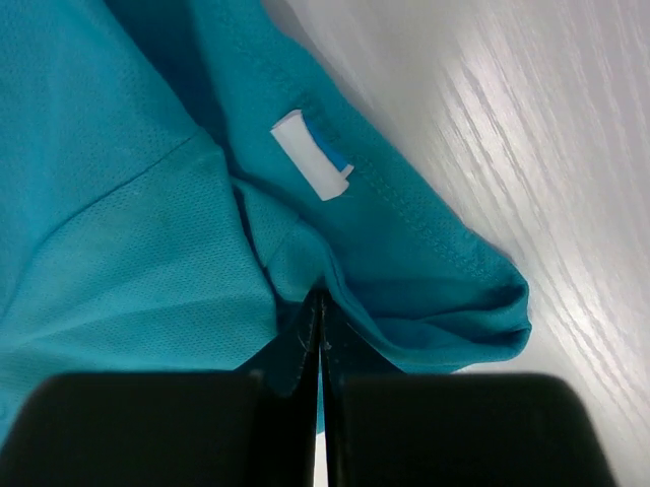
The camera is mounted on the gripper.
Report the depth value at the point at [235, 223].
12.3 cm

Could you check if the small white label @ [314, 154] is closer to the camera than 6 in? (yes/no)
Yes

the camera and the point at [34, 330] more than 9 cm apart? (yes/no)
Yes

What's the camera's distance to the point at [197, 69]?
10.9 cm

